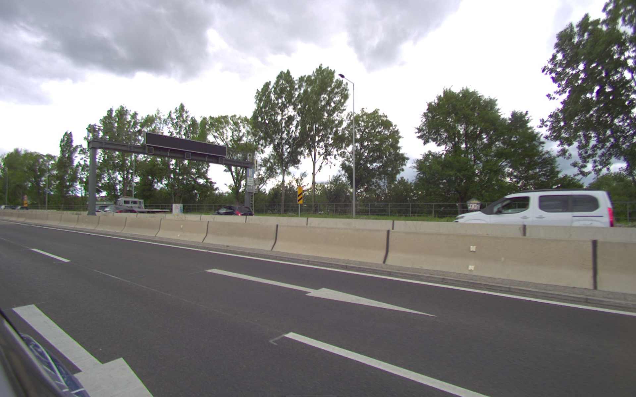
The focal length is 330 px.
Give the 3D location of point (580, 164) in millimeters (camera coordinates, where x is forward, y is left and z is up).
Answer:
(27041, -21869, 2615)

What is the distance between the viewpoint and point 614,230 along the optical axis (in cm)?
725

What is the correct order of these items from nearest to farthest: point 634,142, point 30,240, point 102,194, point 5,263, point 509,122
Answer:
point 5,263 → point 30,240 → point 634,142 → point 509,122 → point 102,194

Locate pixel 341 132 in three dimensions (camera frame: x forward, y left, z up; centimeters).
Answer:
(3812, -321, 730)

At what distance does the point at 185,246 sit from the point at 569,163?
30.7 m

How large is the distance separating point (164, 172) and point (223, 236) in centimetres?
4709

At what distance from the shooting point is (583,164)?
26796 millimetres

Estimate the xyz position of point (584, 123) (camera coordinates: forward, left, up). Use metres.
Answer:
(24.59, -20.22, 5.33)

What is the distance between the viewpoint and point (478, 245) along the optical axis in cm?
618

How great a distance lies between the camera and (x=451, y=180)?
28.2 m

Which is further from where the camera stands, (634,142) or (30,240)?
(634,142)

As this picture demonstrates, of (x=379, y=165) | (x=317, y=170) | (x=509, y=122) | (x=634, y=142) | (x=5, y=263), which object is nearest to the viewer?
(x=5, y=263)

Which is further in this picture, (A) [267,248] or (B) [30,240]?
(B) [30,240]

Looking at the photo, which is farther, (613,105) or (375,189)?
(375,189)

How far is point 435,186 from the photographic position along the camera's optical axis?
2887 centimetres

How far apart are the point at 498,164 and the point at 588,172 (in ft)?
27.7

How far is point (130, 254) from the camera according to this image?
10164 millimetres

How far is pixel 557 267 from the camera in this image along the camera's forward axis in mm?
5356

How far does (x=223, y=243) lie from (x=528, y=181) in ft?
87.3

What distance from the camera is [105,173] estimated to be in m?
61.6

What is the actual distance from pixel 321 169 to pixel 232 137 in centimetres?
1866

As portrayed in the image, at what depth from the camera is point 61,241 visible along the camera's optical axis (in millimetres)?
14101

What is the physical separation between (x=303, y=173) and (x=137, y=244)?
109ft
